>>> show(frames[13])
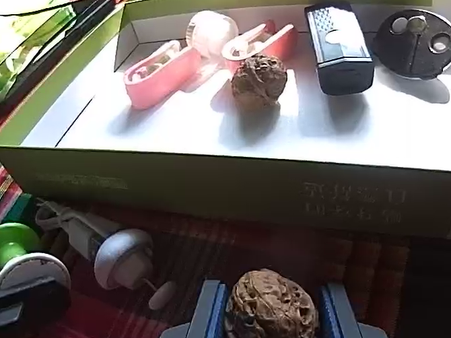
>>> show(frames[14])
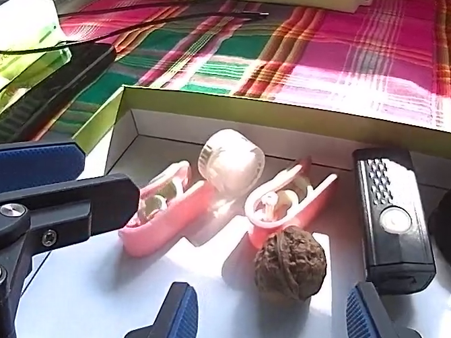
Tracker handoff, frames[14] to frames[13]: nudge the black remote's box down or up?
up
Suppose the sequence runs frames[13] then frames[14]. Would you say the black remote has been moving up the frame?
no
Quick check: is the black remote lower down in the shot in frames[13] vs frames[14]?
no
